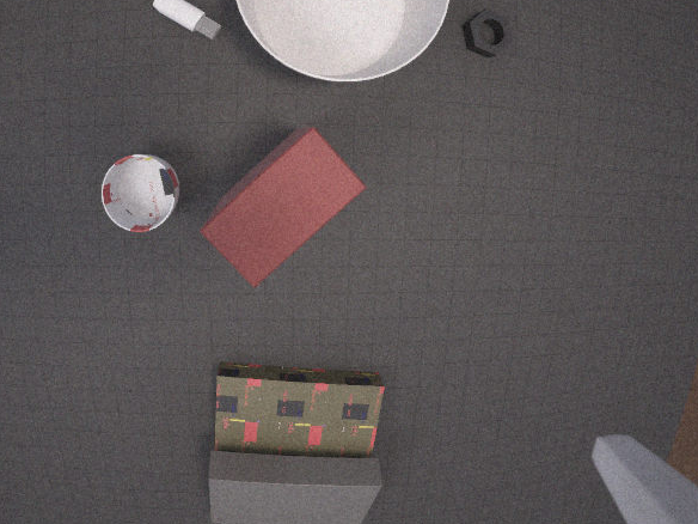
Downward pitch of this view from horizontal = 73°
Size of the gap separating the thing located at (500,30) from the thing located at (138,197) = 9.2 inches
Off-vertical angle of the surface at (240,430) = 90°
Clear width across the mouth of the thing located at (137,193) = 1.9 inches
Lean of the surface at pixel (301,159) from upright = 90°
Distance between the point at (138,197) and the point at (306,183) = 6.8 inches
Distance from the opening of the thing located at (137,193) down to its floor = 1.2 inches
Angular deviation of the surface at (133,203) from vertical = 89°
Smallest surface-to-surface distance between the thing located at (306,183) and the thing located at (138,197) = 1.2 inches
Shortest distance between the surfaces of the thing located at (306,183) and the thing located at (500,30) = 5.5 inches
